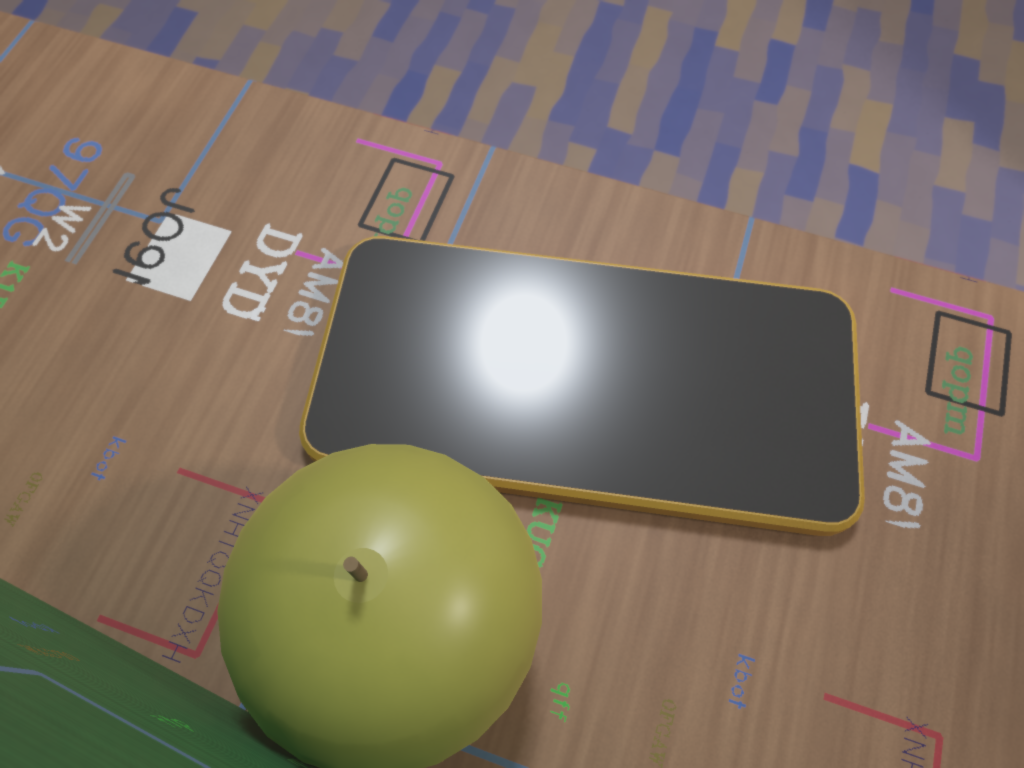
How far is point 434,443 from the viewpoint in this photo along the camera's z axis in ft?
0.684

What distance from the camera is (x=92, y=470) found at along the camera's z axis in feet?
0.700

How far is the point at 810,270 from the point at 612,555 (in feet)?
0.363

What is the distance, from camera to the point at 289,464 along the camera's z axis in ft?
0.703

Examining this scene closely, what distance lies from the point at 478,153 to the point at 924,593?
0.611ft

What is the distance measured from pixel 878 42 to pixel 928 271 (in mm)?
1515

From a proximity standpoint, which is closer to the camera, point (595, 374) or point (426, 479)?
point (426, 479)

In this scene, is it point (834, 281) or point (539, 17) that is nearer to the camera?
point (834, 281)

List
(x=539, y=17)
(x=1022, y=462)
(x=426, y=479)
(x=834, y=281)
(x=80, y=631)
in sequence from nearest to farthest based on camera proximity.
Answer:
(x=426, y=479), (x=80, y=631), (x=1022, y=462), (x=834, y=281), (x=539, y=17)

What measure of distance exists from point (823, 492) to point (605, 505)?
5.7cm

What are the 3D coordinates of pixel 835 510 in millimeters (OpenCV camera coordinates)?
(84, 33, 201)

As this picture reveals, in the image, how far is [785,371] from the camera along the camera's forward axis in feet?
0.714

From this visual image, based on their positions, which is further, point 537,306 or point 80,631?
point 537,306

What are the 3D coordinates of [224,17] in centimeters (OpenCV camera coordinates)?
(-56.2, -71.6, 151.3)

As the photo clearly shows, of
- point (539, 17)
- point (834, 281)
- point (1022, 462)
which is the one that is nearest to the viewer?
point (1022, 462)

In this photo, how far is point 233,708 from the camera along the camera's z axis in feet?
0.594

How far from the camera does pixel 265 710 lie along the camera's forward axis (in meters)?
0.143

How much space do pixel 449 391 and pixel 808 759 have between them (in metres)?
0.128

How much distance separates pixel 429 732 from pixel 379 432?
0.087 m

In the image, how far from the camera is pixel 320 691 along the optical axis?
137 millimetres

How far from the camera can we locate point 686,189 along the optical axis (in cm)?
134.9

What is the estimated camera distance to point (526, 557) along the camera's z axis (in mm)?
159

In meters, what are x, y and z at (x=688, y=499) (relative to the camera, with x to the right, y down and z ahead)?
(0.046, 0.030, 0.202)
